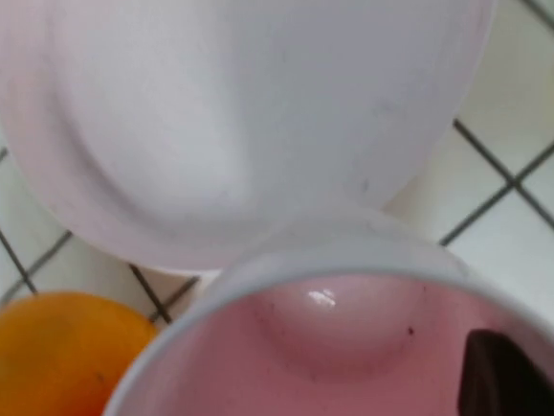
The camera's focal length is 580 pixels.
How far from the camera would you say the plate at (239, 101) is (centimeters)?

About 23.6 centimeters

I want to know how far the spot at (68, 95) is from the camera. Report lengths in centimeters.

About 25.8 centimeters

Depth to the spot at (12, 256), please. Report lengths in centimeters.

About 27.2 centimeters

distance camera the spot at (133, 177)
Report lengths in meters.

About 0.245 meters

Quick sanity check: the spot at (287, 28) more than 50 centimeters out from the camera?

No

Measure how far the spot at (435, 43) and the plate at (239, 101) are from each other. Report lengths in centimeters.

About 7.8 centimeters

